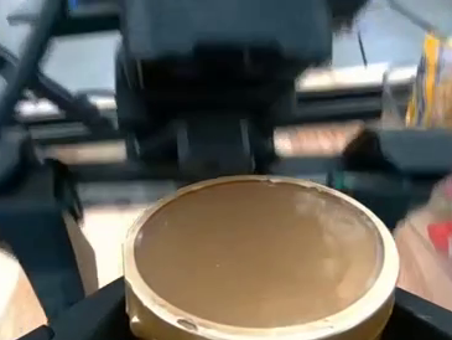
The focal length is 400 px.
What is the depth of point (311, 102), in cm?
53.9
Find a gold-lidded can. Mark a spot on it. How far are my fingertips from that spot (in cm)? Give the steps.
Where the fingertips would meet: pixel (256, 294), depth ≈ 10.9 cm
Gold-lidded can: pixel (261, 255), depth ≈ 9.1 cm
Forward = object depth - fingertip depth = 9.1 - 10.9 = -1.8 cm
Right of the fingertips ≈ -0.1 cm
Down from the fingertips ≈ -1.2 cm
Straight-line distance = √(forward² + right² + down²) = √((-1.8)² + (-0.1)² + (-1.2)²) = 2.2 cm
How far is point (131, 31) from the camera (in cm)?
9.4
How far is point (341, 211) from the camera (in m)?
0.10
